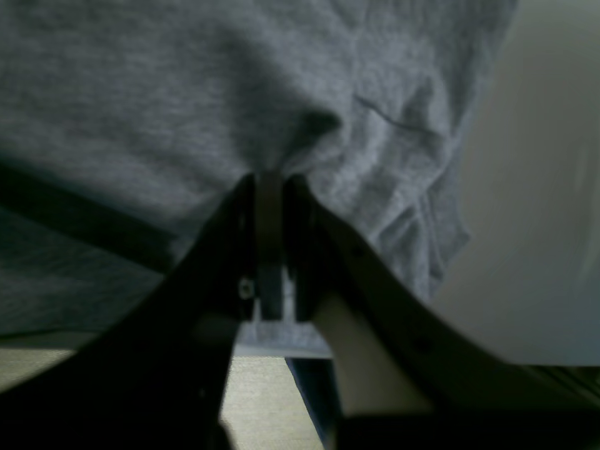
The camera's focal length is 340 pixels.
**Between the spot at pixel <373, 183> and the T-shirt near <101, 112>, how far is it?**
About 128 mm.

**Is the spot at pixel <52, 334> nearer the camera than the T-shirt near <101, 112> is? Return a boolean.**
false

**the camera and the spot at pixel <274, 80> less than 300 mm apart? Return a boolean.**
true

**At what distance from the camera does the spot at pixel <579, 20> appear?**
Estimated at 196 mm.

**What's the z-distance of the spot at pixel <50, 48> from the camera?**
Around 118 mm.

